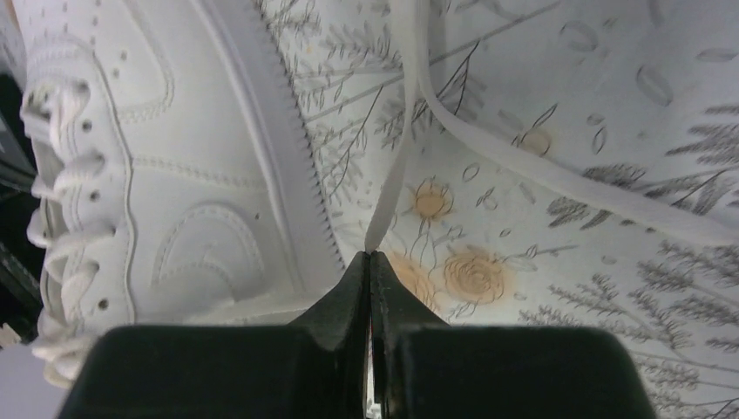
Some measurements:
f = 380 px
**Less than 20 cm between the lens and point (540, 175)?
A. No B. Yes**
B. Yes

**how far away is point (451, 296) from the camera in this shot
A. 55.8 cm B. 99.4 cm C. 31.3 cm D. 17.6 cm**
D. 17.6 cm

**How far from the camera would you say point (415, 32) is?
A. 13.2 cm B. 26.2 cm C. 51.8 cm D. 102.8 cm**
A. 13.2 cm

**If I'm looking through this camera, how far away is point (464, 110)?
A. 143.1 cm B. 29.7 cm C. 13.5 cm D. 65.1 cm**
C. 13.5 cm

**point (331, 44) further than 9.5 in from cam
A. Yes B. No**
B. No

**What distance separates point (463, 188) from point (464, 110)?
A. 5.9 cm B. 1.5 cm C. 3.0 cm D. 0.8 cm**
C. 3.0 cm

